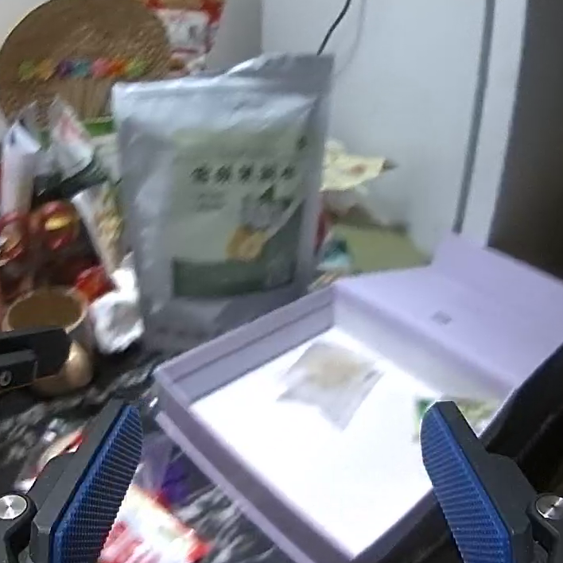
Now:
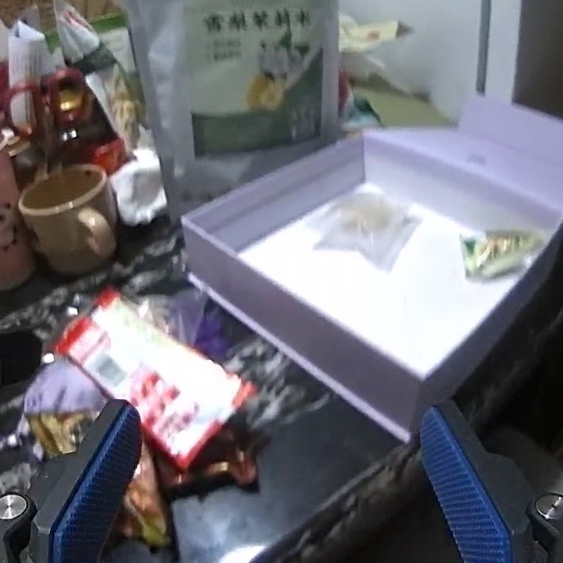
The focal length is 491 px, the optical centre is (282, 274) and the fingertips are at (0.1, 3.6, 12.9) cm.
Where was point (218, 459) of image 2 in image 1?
out of view
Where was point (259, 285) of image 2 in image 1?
[221, 438]
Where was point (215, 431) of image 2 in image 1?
out of view
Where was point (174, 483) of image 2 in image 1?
out of view
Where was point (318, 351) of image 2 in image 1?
[268, 505]
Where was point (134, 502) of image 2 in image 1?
out of view
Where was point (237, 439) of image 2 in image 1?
out of view
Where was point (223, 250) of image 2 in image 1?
[190, 402]
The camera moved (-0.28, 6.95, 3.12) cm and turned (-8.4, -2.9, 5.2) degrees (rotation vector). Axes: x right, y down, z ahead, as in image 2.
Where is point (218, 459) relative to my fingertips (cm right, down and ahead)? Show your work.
Same point in image 1: out of view, so can't triangulate
Depth ≈ 25.3 cm
Right of the camera ≈ -3.5 cm
Down from the camera ≈ 10.1 cm
From the fingertips = (right, down, depth) - fingertips = (-3.5, 10.1, 25.3) - (0.1, 3.6, 12.9) = (-3.6, 6.5, 12.4) cm
If I closed now, would that point be between the fingertips? no
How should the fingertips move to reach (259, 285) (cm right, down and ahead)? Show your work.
Same point in image 1: (221, 438)
Lens distortion: too large to triangulate
Depth ≈ 31.7 cm
Right of the camera = (x - centre x) × depth / focal length = (259 - 282) × 31.7 / 491 = -1.5 cm
Down from the camera = (y - centre y) × depth / focal length = (285 - 274) × 31.7 / 491 = 0.7 cm
From the fingertips = (right, down, depth) - fingertips = (-1.5, 0.7, 31.7) - (0.1, 3.6, 12.9) = (-1.6, -2.9, 18.8) cm
If I closed now, would that point be between the fingertips? no
